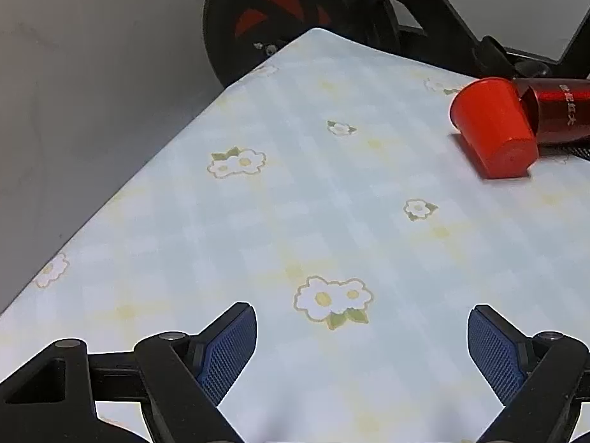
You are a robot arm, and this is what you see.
Input: From which side should air be blown at the red cup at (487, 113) to move it toward the photo's middle, right or left?
Output: right
Input: With col = 1 - int(2 * x / width), which index would the red cup get, column 1 or column 0?
Output: column 0
